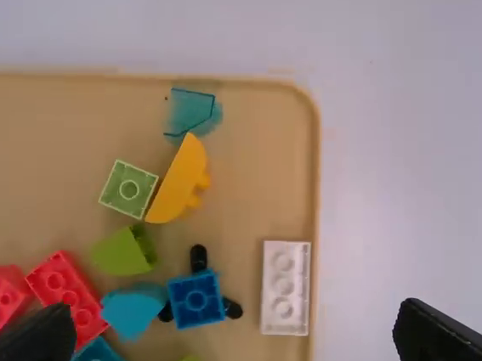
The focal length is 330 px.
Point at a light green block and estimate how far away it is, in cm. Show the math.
Position in the image: (129, 187)
Edges: (119, 211), (138, 168)
Size in the image = sqrt((138 - 119)^2 + (211 - 168)^2) = 47 px
Actual size: about 3.2 cm
Distance from the camera = focal length * actual size / size in the image = 330 * 3.2 / 47 = 22.5 cm
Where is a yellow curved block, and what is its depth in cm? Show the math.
Position in the image: (186, 174)
Edges: (166, 221), (204, 147)
Size in the image = sqrt((204 - 166)^2 + (221 - 147)^2) = 83 px
Actual size: about 5.5 cm
Distance from the camera = focal length * actual size / size in the image = 330 * 5.5 / 83 = 21.9 cm
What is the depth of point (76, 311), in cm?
22.8
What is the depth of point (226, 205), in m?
0.25
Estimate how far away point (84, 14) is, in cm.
25.7
